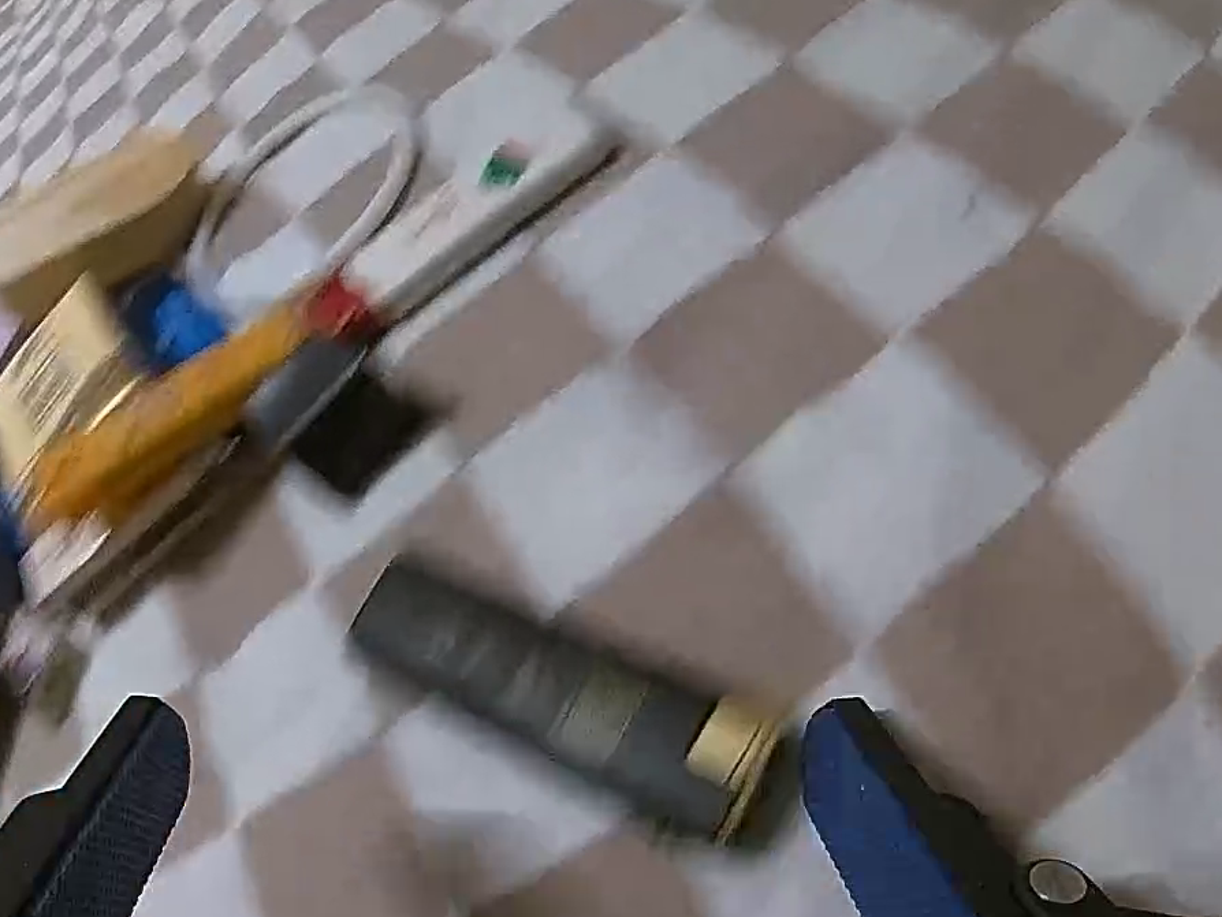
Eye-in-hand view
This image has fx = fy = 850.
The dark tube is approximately 1.8 centimeters in width.
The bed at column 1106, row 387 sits 11.2 centimeters from the camera.
